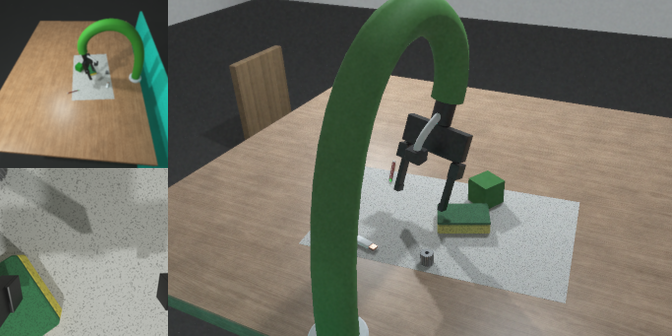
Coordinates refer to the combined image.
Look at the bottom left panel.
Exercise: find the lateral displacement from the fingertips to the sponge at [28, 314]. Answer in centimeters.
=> Estimate: 4.7 cm to the left.
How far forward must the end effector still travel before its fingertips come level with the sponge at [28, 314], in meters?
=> It's 0.006 m.
